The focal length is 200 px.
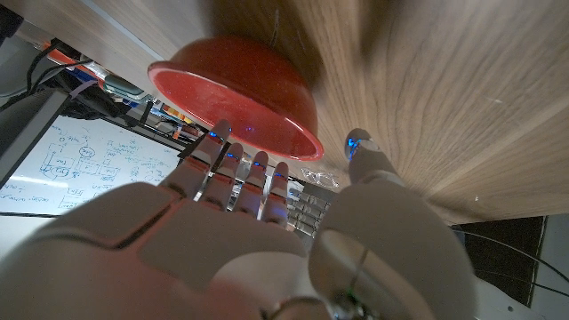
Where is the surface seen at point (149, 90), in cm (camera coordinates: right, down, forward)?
(-28.9, -15.2, 43.6)

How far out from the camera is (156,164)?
6.321 feet

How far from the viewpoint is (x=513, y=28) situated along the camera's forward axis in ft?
0.275

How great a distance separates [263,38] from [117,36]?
0.215m

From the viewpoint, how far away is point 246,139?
25.3 centimetres

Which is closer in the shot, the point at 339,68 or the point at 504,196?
the point at 339,68

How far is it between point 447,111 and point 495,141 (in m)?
0.052

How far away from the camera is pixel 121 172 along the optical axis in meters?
1.718

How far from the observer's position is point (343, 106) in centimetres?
19.2

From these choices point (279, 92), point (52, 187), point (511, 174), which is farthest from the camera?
point (52, 187)

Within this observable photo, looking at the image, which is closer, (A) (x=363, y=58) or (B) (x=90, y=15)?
(A) (x=363, y=58)

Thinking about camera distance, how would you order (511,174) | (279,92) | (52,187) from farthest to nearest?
(52,187) → (511,174) → (279,92)

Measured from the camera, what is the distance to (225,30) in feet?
0.506

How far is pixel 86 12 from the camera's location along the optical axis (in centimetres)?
21.0

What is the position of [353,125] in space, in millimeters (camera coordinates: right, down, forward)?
(82, -41, 223)

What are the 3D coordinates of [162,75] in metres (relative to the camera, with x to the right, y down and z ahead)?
(-0.088, -0.061, 0.146)

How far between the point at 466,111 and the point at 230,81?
0.160 metres

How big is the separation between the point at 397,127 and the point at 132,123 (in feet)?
6.825

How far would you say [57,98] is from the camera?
0.408 meters

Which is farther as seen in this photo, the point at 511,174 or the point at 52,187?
the point at 52,187

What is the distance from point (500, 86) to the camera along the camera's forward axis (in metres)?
0.111

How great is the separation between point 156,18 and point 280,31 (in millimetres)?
122

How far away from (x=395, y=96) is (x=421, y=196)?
0.338 metres
